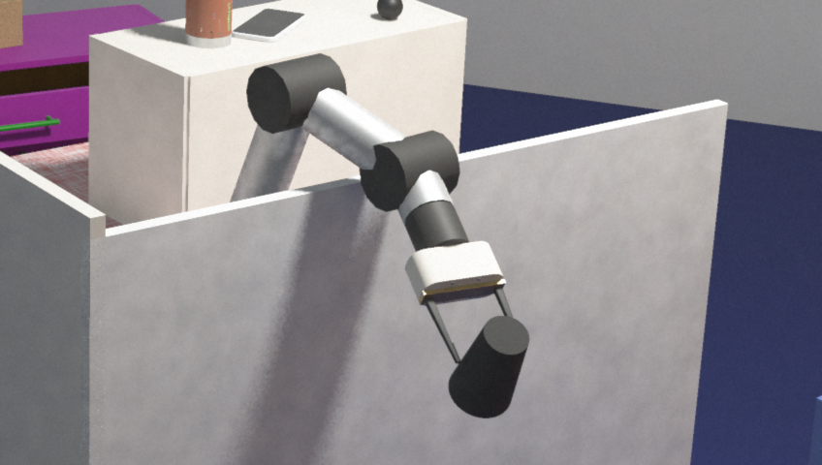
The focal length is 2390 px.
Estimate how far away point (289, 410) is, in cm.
296.5
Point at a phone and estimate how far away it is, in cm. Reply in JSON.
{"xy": [268, 25], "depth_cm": 348.7}
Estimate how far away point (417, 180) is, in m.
2.835
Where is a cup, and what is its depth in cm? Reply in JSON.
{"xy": [490, 368], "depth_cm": 269.2}
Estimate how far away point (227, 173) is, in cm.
336.9
